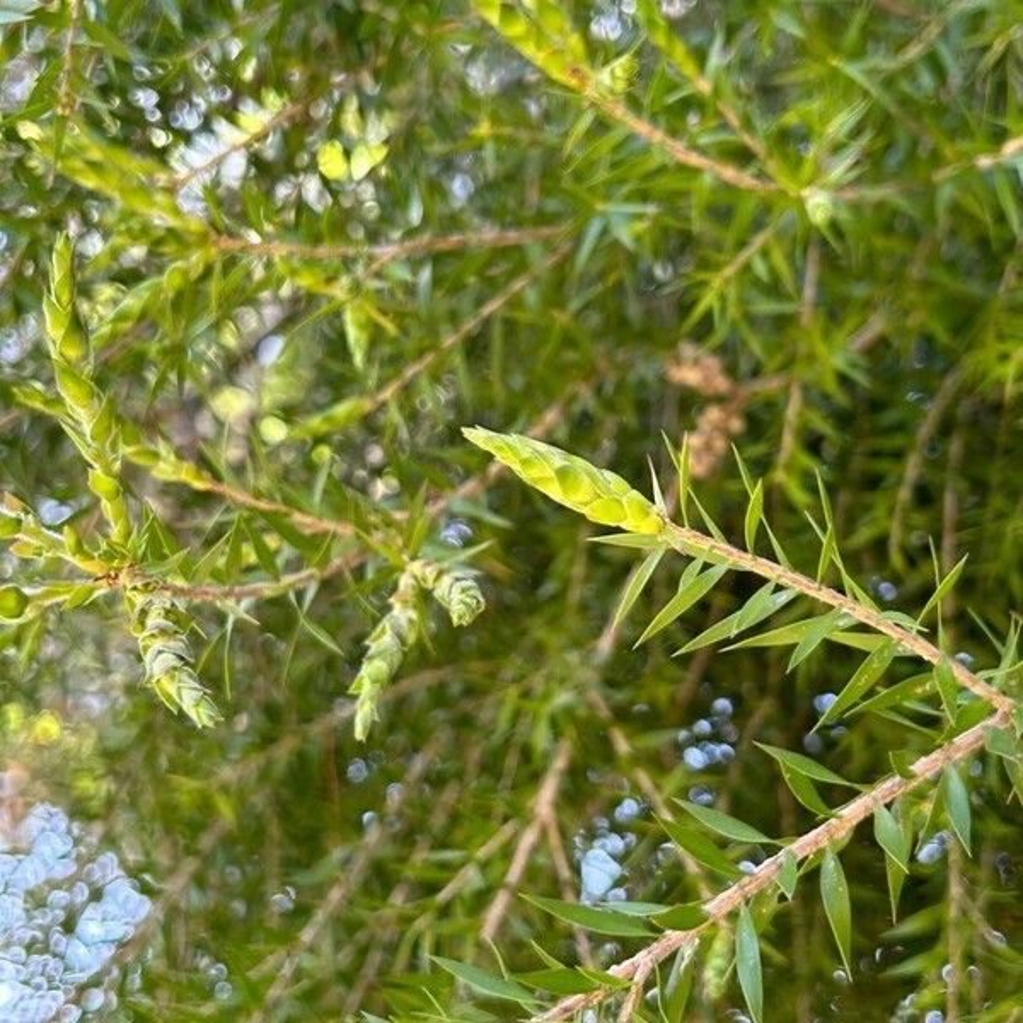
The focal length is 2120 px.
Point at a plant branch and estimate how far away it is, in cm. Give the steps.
Position in the image: (776, 861)
Edges: (534, 1022), (1008, 711)
Size in the image = √((1008 − 534)² + (1022 − 711)²) = 567 px
Physical size ≈ 6.2 cm
Distance from the camera = focal length × physical size ÷ size in the image = 2120 × 6.2 ÷ 567 = 23.2 cm
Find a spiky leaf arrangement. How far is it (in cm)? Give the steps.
Position in the image: (572, 481)
Edges: (464, 428), (664, 527)
Size in the image = √((664 − 464)² + (527 − 428)²) = 223 px
Physical size ≈ 2.3 cm
Distance from the camera = focal length × physical size ÷ size in the image = 2120 × 2.3 ÷ 223 = 21.9 cm
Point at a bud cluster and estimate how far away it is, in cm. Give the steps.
Position in the image: (84, 393)
Edges: (57, 242), (121, 543)
Size in the image = √((121 − 57)² + (543 − 242)²) = 308 px
Physical size ≈ 3.5 cm
Distance from the camera = focal length × physical size ÷ size in the image = 2120 × 3.5 ÷ 308 = 24.1 cm
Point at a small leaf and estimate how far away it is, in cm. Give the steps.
Position in the image: (838, 906)
Edges: (827, 849), (851, 977)
Size in the image = √((851 − 827)² + (977 − 849)²) = 130 px
Physical size ≈ 1.4 cm
Distance from the camera = focal length × physical size ÷ size in the image = 2120 × 1.4 ÷ 130 = 22.8 cm
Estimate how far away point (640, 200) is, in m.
0.316
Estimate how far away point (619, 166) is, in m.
0.301
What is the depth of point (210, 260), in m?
0.299
